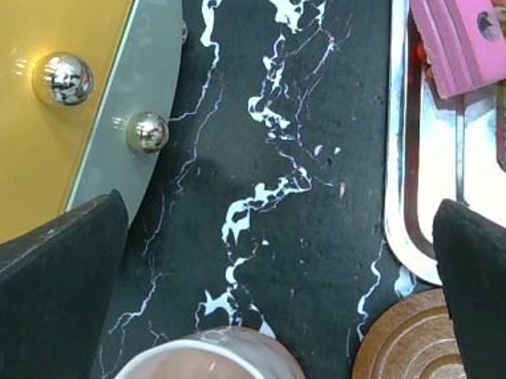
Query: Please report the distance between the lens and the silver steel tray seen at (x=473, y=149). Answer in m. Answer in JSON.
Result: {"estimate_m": 0.304}
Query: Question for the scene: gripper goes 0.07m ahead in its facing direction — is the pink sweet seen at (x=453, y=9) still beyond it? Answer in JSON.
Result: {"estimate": true}
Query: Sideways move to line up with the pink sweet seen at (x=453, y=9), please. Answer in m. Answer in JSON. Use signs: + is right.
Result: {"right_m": 0.092}
